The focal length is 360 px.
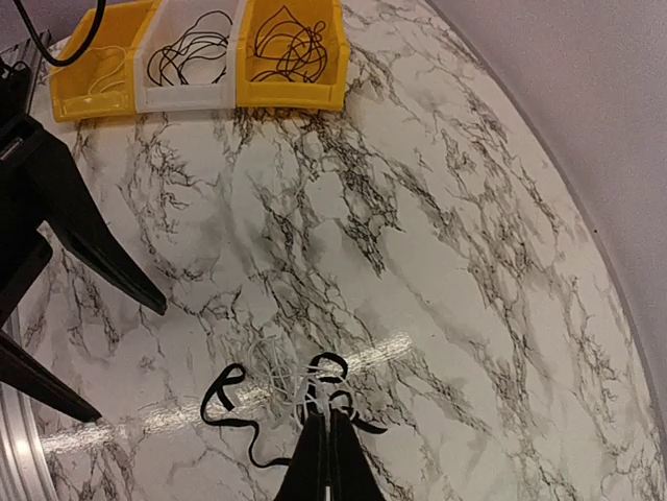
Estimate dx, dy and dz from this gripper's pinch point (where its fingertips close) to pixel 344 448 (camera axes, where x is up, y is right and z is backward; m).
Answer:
(0.005, 0.003, 0.019)

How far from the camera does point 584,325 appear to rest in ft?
1.158

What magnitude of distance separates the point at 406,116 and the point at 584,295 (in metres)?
0.322

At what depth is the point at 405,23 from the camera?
1.693 ft

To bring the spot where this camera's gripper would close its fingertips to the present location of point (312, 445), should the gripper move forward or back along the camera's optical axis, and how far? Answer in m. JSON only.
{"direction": "back", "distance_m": 0.018}

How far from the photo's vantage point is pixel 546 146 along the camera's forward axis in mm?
453

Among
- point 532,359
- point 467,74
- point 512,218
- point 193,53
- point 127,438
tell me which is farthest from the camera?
point 467,74

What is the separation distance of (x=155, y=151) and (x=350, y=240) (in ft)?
0.793

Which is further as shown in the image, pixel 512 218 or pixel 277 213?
pixel 512 218

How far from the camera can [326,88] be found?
372 mm

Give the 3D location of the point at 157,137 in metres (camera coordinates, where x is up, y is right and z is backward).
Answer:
(0.129, -0.196, -0.377)

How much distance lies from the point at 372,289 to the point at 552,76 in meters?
0.408

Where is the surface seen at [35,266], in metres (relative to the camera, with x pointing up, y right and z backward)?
(-0.009, -0.140, -0.135)

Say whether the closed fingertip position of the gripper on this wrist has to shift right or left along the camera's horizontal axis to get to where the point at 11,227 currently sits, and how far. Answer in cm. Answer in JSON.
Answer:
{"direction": "left", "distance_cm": 14.1}

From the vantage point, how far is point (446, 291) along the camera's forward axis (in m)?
0.348

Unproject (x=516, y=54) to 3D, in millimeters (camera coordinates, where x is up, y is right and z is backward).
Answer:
(302, 301, -454)

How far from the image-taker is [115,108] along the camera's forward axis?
349mm

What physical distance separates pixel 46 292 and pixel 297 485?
14.55 inches

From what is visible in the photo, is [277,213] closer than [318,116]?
Yes

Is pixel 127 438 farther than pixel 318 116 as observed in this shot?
No

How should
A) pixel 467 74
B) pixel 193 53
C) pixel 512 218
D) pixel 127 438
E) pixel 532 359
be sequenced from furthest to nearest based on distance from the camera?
1. pixel 467 74
2. pixel 193 53
3. pixel 512 218
4. pixel 532 359
5. pixel 127 438

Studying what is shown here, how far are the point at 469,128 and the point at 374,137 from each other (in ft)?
0.461

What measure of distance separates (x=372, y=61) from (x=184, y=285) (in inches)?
15.31

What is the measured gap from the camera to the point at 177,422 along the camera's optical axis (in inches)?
10.78

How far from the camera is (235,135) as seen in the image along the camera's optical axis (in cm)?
38.8

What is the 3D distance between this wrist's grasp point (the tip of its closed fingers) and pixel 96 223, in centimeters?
10.9

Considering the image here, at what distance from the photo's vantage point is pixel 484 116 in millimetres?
451
